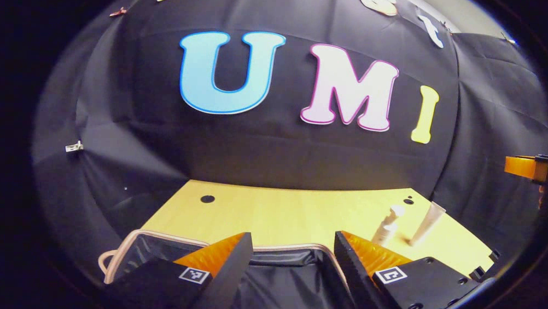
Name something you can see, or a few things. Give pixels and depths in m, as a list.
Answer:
- pump bottle (386, 225): 0.315 m
- counter (293, 217): 0.538 m
- suitcase (283, 289): 0.248 m

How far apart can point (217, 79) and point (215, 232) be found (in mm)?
506

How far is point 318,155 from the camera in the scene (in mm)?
601

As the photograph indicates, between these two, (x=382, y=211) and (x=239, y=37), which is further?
(x=382, y=211)

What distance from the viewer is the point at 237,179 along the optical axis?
661 millimetres

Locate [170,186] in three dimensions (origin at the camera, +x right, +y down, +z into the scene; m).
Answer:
(-0.451, 0.152, 0.651)

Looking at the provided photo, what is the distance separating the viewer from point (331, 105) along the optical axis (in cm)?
51.3

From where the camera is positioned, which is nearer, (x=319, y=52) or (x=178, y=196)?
(x=319, y=52)

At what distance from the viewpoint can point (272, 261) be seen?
0.303 metres

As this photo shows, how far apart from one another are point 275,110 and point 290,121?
0.201ft

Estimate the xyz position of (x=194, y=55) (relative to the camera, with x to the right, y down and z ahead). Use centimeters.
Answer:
(-25.7, -34.7, 42.4)

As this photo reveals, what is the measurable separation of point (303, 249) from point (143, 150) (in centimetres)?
68.8

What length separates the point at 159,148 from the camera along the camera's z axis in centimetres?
57.6

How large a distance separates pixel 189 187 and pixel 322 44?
2.539ft

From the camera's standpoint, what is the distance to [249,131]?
1.817 feet

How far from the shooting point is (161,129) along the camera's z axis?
0.536 metres

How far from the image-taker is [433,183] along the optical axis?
2.244ft
